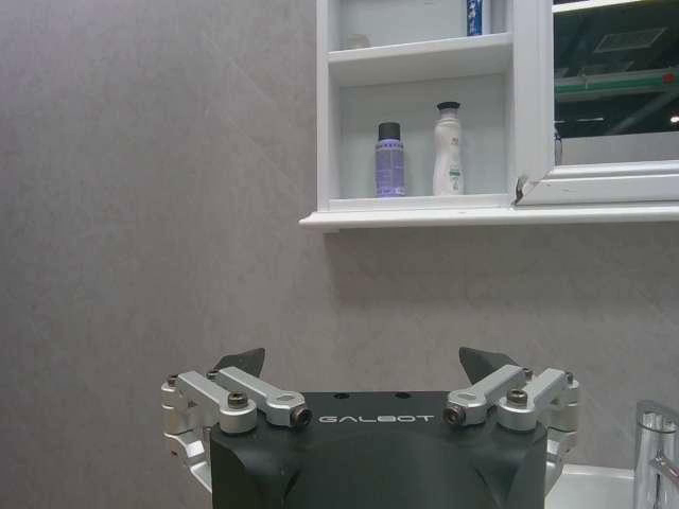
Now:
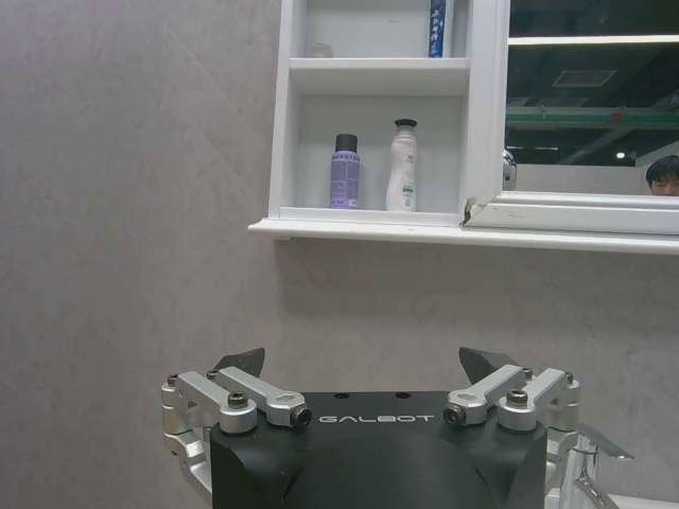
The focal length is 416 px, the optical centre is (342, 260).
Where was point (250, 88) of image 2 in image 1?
[290, 86]
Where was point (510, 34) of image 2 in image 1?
[555, 1]
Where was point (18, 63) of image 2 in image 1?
[75, 85]
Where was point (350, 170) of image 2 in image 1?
[395, 158]
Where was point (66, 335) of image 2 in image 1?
[134, 336]
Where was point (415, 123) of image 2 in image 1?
[457, 105]
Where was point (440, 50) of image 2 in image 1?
[479, 27]
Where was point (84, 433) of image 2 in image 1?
[156, 426]
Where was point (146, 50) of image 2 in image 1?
[189, 59]
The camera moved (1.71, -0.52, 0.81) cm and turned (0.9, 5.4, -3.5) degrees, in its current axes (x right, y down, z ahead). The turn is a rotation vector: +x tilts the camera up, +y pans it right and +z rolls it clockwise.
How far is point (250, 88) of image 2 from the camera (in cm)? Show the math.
In image 1: (290, 86)
Lens distortion: small
Without the rotation = (290, 86) rotated by (-0.9, -5.4, 3.5) degrees = (261, 87)
Parallax in x = 261 - 250 = 11 px
Pixels from centre = 261 - 342 = -81 px
Depth = (focal length * move right - pixels from centre * move ahead) / parallax = (416 * 1.71 - (-81) * 0.81) / 11 = (711.36 - (-65.61)) / 11 = 776.97 / 11 = 70.6 cm
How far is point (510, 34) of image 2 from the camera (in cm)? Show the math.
In image 1: (555, 1)
Lens distortion: small
Without the rotation = (555, 1) rotated by (-0.9, -5.4, 3.5) degrees = (520, 32)
Parallax in x = 520 - 510 = 10 px
Pixels from centre = 520 - 342 = 178 px
Depth = (focal length * move right - pixels from centre * move ahead) / parallax = (416 * 1.71 - 178 * 0.81) / 10 = (711.36 - 144.18) / 10 = 567.18 / 10 = 56.7 cm
